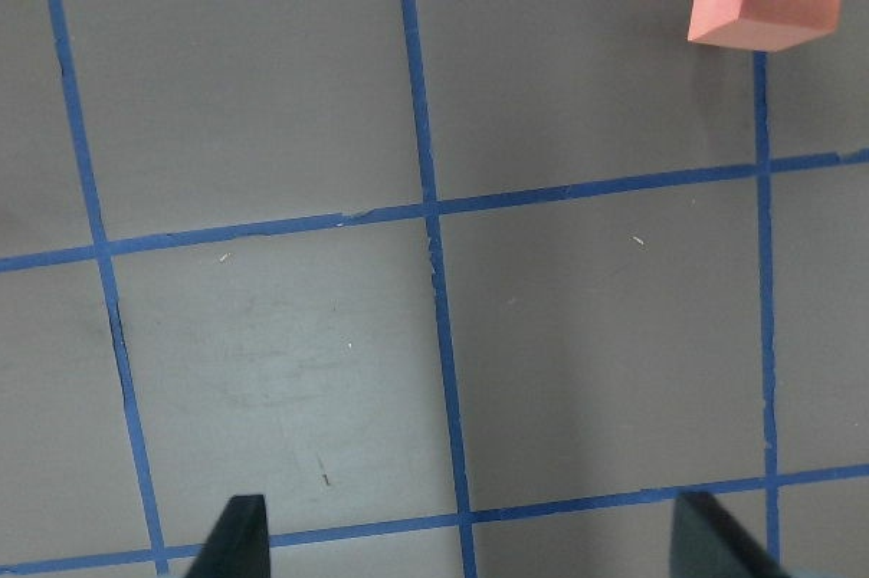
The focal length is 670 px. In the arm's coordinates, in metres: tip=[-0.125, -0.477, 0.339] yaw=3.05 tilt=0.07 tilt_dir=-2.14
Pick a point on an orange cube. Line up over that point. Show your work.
Orange cube: pixel (751, 25)
Spot straight below the gripper: (432, 328)
Error right in the image ≈ 0.190 m
Error up in the image ≈ 0.189 m
Image right, in the arm's axes = (cos(yaw), sin(yaw)) = (cos(3.05), sin(3.05)) = (-0.996, 0.091)
Image up, in the arm's axes = (-sin(yaw), cos(yaw)) = (-0.091, -0.996)
Move = error right × image right + error up × image up = 0.190 × (-0.996, 0.091) + 0.189 × (-0.091, -0.996) = (-0.206, -0.171) m
New position = tip + move = (-0.125, -0.477) + (-0.206, -0.171) = (-0.331, -0.648) m
Length of the move = √((-0.206)² + (-0.171)²) = 0.268 m
Lined up before moving (within 0.02 m)? 0.268 ≥ 0.02, so no
